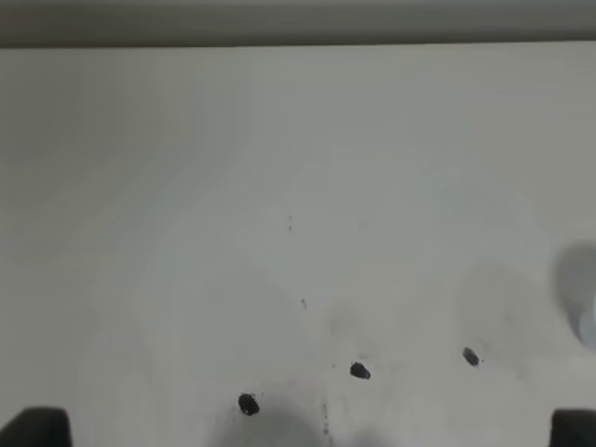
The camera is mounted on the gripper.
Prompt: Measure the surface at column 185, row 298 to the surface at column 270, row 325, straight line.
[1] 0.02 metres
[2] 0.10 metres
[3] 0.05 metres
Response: 3

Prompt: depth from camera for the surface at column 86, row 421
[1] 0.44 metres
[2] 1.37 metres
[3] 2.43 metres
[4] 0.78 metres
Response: 1

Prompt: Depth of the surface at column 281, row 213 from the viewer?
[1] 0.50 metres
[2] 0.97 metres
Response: 1

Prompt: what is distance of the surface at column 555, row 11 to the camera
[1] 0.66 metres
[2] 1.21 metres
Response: 1

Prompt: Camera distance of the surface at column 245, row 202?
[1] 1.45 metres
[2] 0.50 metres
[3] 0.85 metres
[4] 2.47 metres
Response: 2

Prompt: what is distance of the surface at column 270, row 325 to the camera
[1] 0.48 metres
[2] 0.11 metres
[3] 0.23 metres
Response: 1

